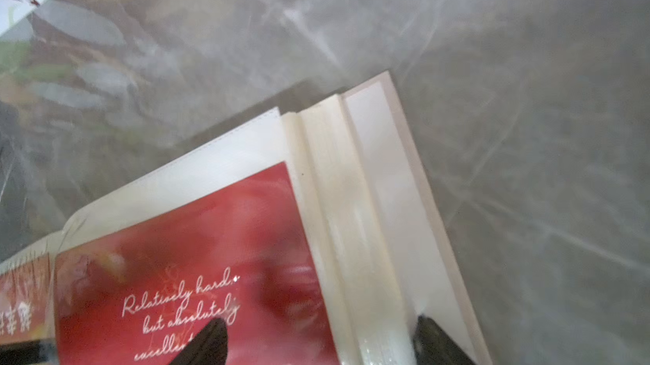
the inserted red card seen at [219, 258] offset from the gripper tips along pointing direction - 0.028 metres
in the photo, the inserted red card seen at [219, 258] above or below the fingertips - above
